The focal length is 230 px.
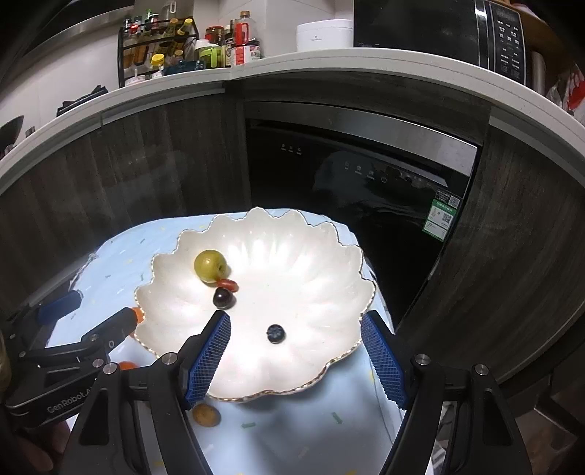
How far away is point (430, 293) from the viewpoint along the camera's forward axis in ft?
1.276

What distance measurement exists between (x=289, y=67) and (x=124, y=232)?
1.716 ft

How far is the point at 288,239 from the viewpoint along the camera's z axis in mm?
344

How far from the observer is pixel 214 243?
1.116ft

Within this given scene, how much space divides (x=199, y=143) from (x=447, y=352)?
0.853 m

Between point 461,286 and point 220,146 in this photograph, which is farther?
point 220,146

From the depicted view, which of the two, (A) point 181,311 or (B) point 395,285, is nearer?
(A) point 181,311

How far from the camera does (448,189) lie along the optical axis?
10.99 inches

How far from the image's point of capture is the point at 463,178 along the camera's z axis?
0.252 meters

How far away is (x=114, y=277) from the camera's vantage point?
322 millimetres

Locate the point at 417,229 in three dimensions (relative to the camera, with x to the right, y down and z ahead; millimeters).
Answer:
(220, -41, 359)

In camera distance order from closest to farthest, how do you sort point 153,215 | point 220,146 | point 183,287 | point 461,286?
point 183,287, point 461,286, point 153,215, point 220,146

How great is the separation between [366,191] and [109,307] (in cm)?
51.3

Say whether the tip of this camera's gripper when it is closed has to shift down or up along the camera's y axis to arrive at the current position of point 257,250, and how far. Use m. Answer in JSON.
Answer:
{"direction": "up", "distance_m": 0.039}

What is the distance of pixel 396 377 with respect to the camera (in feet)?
0.225

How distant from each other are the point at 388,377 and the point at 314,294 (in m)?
0.224

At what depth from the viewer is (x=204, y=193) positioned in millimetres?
660

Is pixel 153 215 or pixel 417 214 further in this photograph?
pixel 153 215

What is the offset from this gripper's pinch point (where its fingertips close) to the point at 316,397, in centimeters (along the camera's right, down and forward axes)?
(2.2, 11.7, 7.1)

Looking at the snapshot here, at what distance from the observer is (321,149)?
439mm

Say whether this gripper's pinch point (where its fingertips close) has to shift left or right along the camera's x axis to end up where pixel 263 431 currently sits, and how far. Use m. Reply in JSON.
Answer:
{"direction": "left", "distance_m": 0.032}

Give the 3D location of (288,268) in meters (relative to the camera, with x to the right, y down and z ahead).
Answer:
(-0.008, 0.024, 0.335)

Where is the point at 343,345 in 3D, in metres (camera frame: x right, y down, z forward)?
(0.046, 0.088, 0.194)

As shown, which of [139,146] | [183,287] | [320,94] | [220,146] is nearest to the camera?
[183,287]

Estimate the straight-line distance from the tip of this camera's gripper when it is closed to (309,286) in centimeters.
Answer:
18.2

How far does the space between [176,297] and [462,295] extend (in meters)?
0.482

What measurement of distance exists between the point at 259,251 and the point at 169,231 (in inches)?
9.25
